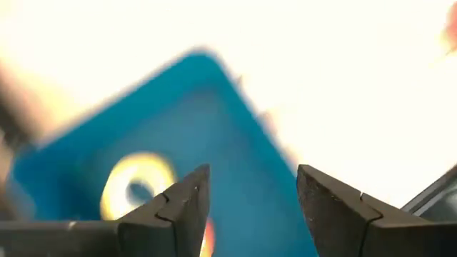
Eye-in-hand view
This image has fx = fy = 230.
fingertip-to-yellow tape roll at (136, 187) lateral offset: 11 cm left
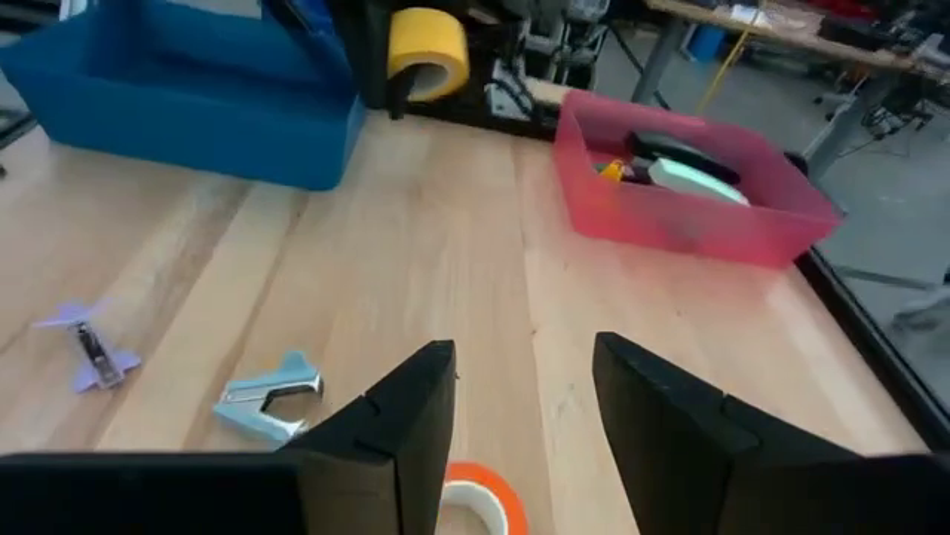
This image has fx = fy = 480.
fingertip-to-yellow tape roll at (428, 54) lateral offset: 4 cm left
